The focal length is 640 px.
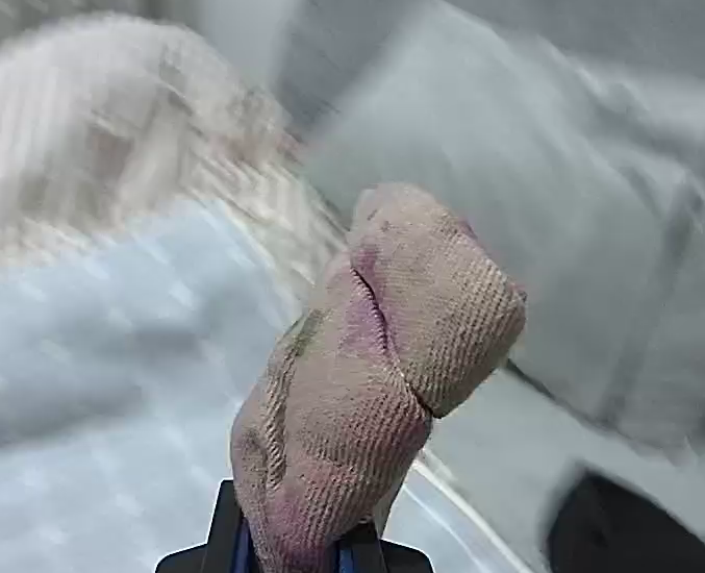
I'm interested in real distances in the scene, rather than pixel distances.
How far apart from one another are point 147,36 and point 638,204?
732 millimetres

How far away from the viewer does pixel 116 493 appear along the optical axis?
0.512m

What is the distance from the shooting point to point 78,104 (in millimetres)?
769

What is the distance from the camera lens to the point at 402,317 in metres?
0.093

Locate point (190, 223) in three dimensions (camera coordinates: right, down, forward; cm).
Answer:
(-17.6, -7.0, 68.9)

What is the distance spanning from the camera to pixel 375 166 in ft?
2.704

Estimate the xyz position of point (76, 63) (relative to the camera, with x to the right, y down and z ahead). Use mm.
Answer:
(-375, -316, 800)

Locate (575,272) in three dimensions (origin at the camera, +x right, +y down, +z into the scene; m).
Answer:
(0.224, -0.016, 0.622)

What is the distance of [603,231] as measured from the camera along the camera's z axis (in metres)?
0.601

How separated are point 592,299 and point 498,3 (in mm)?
545

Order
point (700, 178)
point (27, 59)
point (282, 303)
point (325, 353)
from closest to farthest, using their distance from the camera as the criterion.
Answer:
point (325, 353)
point (700, 178)
point (282, 303)
point (27, 59)

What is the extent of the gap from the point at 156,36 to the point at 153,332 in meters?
0.538

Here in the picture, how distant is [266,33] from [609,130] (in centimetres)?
141.1

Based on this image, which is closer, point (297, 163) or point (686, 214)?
point (686, 214)

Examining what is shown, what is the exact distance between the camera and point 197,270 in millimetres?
649

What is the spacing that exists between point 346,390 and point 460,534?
0.444m

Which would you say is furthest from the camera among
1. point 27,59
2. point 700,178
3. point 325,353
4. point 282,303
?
point 27,59

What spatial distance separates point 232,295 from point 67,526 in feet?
0.925

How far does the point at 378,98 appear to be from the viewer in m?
0.886

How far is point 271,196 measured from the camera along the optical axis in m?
0.747

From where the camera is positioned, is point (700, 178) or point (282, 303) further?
point (282, 303)

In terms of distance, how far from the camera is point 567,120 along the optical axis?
660 mm
